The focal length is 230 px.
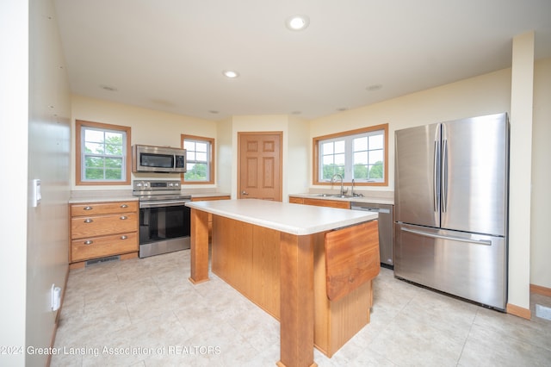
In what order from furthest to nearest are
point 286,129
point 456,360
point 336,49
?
1. point 286,129
2. point 336,49
3. point 456,360

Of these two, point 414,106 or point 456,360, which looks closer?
point 456,360

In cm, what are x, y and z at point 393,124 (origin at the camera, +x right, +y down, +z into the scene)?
(187, -93, 357)

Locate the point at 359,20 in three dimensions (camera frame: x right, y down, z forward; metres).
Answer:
(0.68, -1.33, 1.84)

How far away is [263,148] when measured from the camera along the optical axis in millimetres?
4449

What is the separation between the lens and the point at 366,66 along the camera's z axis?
8.45 ft

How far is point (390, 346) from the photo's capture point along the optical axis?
5.23ft

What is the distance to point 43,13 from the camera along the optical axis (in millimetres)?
1303

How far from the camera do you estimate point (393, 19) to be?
182cm

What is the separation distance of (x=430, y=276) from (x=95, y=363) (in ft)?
9.78

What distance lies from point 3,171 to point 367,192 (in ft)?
13.1

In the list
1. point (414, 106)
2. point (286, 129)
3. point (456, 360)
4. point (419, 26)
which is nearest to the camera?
point (456, 360)

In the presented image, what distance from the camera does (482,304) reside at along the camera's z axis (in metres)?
2.14

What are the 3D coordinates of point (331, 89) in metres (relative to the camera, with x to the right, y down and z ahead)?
(0.79, -1.34, 3.22)

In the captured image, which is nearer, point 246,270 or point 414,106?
point 246,270

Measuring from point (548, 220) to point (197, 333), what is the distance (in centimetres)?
360

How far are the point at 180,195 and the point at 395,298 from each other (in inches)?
133

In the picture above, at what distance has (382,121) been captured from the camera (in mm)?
3715

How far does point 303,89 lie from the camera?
3.22m

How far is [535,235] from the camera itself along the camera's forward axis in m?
2.43

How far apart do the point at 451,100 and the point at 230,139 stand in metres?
3.58

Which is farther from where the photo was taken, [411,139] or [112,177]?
[112,177]

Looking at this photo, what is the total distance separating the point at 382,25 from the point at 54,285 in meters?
3.31
